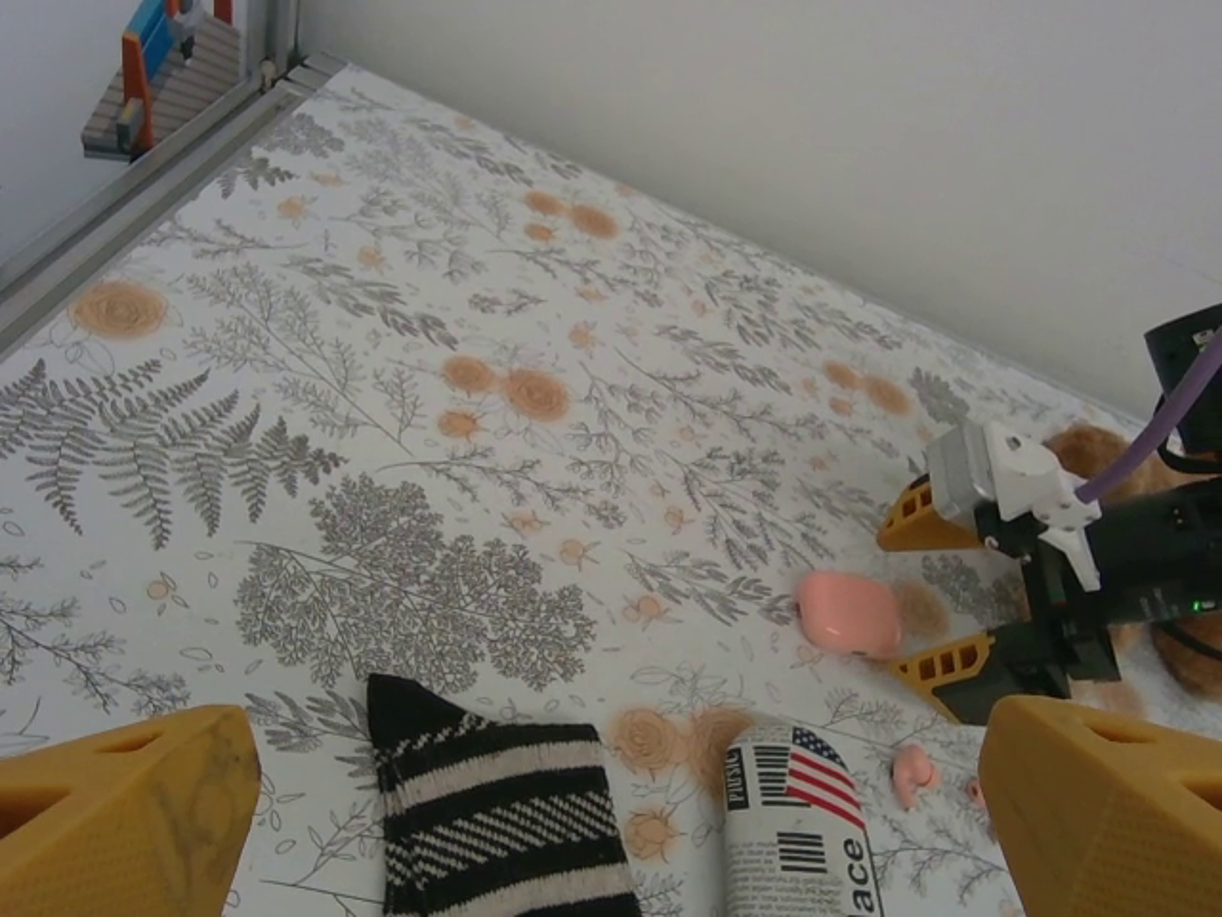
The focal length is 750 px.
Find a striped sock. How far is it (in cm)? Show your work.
Pixel: (503, 812)
Endpoints: (380, 795), (611, 795)
Apparent span = 611 - 380 = 231 px
Real span ≈ 8.9 cm
Distance = focal length × real span / apparent span = 750 × 8.9 / 231 = 28.9 cm
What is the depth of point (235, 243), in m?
0.43
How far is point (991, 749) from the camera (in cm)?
9.3
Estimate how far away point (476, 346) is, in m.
0.45
